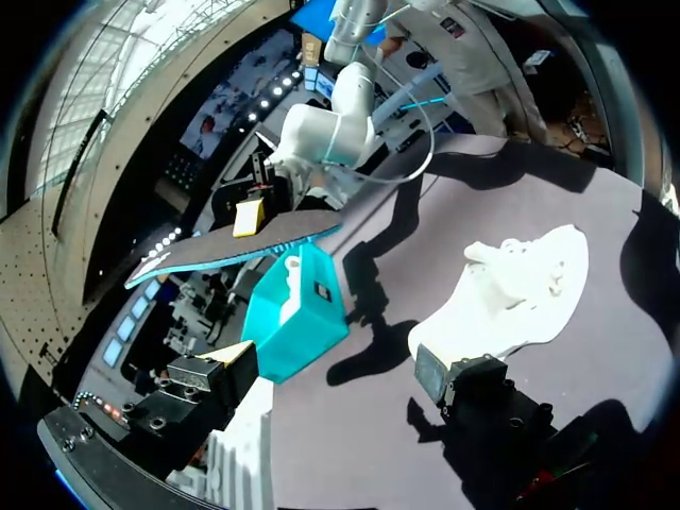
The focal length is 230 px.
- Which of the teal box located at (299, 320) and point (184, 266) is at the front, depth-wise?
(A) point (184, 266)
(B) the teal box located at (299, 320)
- A
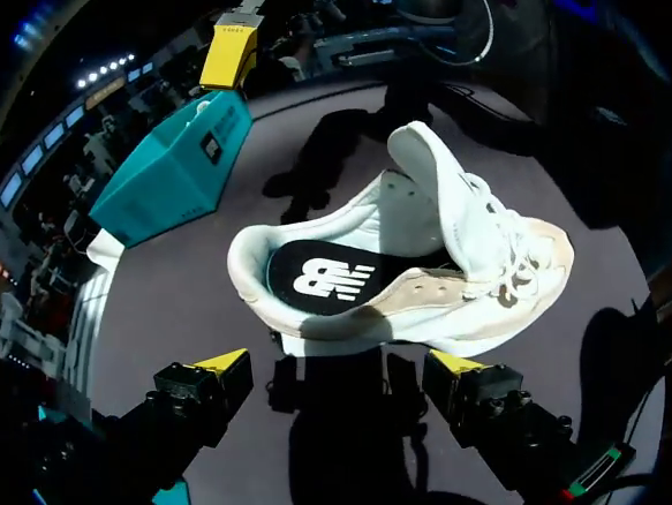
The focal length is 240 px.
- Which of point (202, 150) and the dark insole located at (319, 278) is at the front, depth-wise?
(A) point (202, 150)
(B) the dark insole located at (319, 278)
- B
